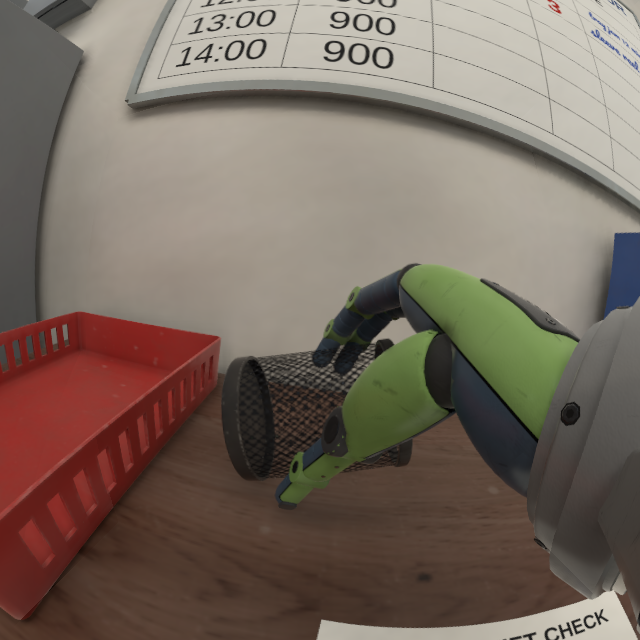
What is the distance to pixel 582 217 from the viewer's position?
0.342m

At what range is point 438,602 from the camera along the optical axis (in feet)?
0.350

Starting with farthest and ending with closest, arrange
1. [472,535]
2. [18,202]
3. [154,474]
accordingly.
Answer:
1. [18,202]
2. [154,474]
3. [472,535]

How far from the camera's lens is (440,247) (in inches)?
14.47

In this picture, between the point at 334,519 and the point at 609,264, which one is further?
the point at 609,264

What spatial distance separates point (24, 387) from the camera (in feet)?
0.725

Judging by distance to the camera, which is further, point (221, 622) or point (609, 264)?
point (609, 264)

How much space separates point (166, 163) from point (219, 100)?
121mm

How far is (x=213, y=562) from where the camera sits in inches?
4.94

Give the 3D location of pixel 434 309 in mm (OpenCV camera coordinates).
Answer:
(35, -3, 87)

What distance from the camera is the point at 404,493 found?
20.9 cm

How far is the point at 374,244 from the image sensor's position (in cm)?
37.1

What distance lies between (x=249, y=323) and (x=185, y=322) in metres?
0.098

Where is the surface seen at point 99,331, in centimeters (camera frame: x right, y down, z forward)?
(-32.4, 1.7, 35.6)

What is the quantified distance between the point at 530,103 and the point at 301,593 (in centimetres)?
62.8

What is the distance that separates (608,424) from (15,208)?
2.207 feet

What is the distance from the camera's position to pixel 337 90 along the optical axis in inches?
12.34

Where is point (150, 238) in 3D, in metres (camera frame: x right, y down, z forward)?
(-0.249, -0.119, 0.378)

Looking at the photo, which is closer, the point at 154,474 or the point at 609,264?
the point at 154,474

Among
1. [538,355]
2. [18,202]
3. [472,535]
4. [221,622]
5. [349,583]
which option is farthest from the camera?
[18,202]

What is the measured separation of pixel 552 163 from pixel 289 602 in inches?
23.66

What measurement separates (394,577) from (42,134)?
771mm

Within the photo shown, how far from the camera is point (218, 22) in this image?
0.290 m
